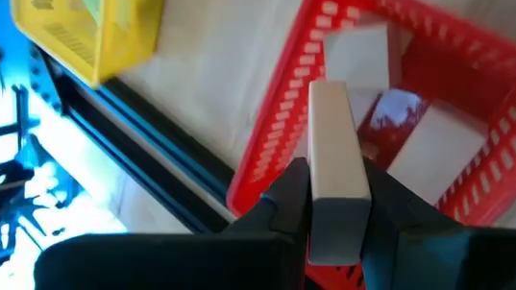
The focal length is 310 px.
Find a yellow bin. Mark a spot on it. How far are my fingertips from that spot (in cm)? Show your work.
Where the fingertips would meet: pixel (330, 174), depth: about 11.0 cm
Yellow bin: pixel (98, 49), depth: about 22.1 cm
Forward = object depth - fingertip depth = 22.1 - 11.0 = 11.1 cm
Right of the fingertips: about -15.6 cm
Down from the fingertips: about -7.0 cm
Distance = sqrt(forward^2 + right^2 + down^2) = sqrt(11.1^2 + (-15.6)^2 + (-7.0)^2) = 20.4 cm
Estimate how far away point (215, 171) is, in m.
0.258
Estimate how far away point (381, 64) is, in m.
0.137
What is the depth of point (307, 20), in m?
0.140
